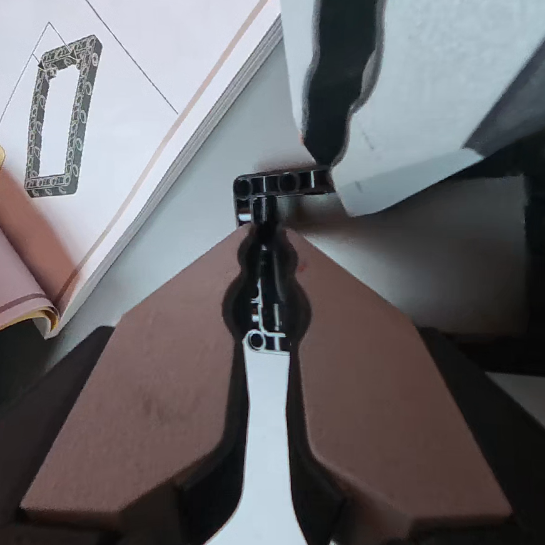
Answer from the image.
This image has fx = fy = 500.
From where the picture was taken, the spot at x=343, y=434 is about 2.9 in away.
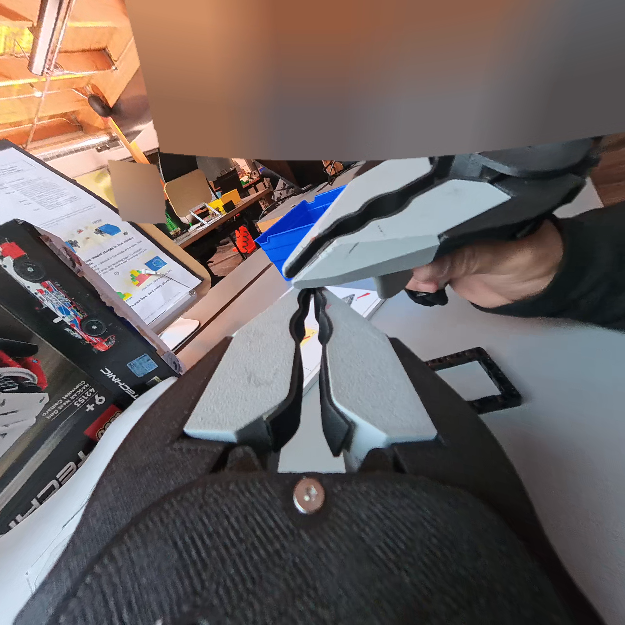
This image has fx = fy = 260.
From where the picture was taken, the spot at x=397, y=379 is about 3.1 in away.
